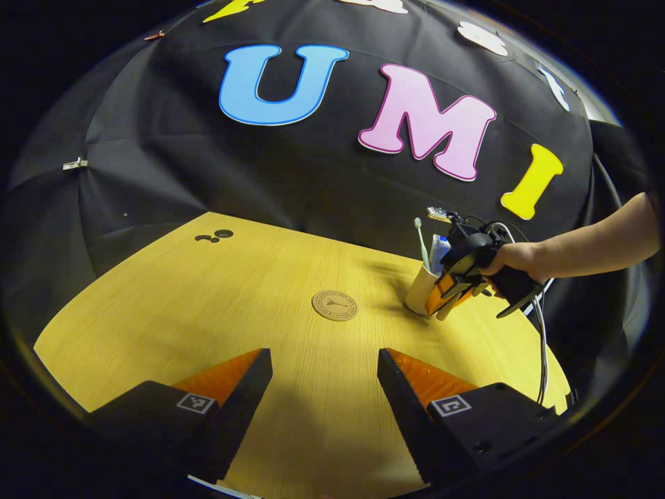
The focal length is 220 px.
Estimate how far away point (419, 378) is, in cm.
10.2
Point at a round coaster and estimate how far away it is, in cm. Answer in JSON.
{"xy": [336, 307], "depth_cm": 40.6}
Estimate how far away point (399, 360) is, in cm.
12.7
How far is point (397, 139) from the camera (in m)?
0.47
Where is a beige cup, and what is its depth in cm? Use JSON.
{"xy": [425, 279], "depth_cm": 40.2}
